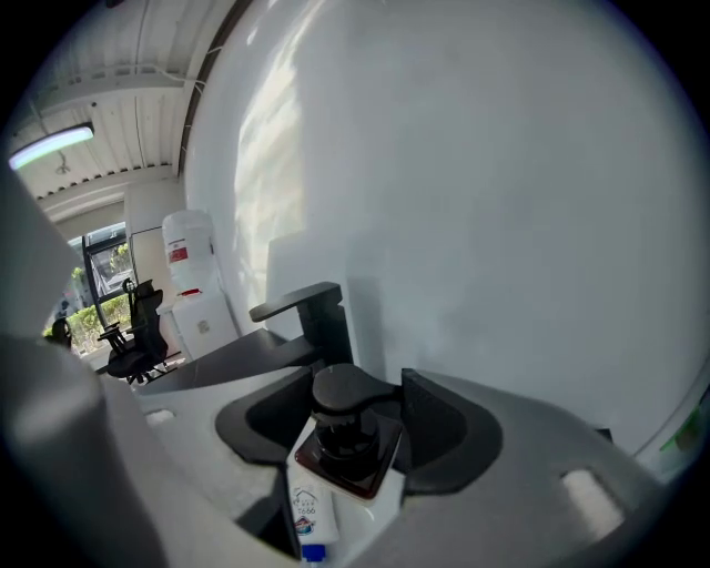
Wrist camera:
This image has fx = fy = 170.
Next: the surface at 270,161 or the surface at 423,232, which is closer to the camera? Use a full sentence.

Of the two, the surface at 270,161 and the surface at 423,232, the one nearest the camera is the surface at 423,232.

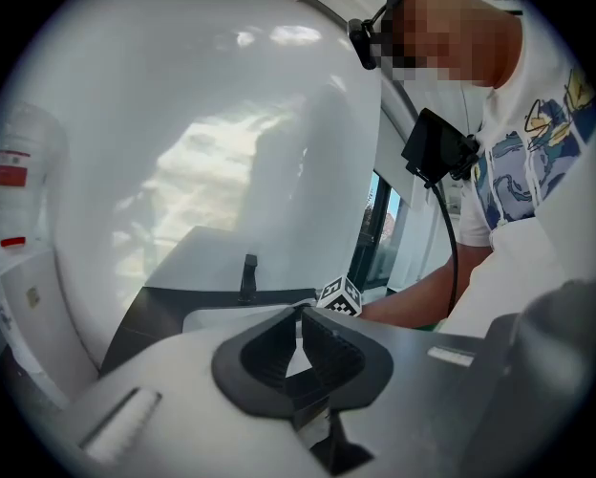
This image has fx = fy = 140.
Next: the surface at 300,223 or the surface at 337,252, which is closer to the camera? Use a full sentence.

Of the two, the surface at 300,223 and the surface at 337,252, the one nearest the camera is the surface at 300,223.

